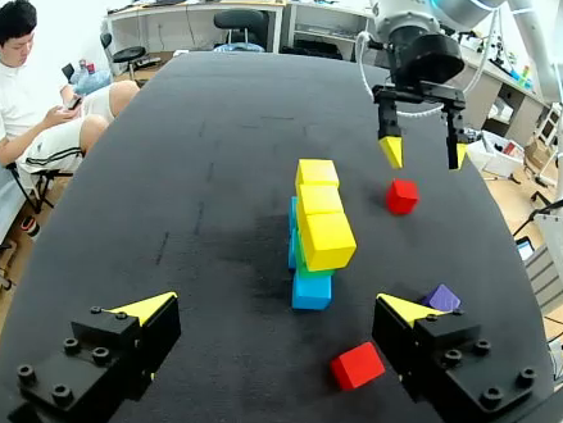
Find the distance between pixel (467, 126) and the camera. The camera is 168.1 centimetres from pixel (467, 126).
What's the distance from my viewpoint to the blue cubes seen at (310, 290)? 21.9 centimetres from the camera.
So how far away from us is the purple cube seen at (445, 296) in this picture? The depth is 22.0 centimetres.
